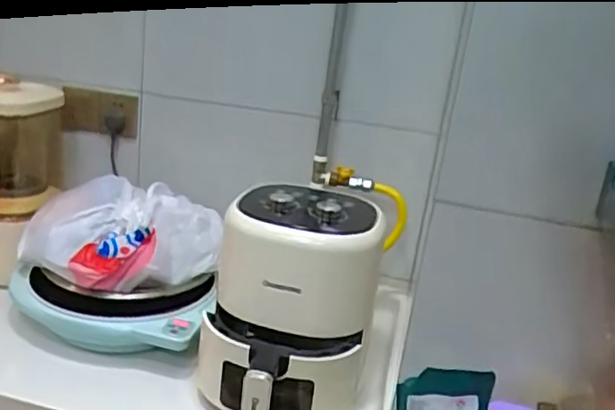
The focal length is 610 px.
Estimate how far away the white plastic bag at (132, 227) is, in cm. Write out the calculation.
Edges: (24, 228), (217, 259)
Physical size ≈ 31.9 cm
Size in pixels = √((217 − 24)² + (259 − 228)²) = 195 px
Depth = focal length × physical size ÷ size in pixels = 610 × 31.9 ÷ 195 = 99.8 cm
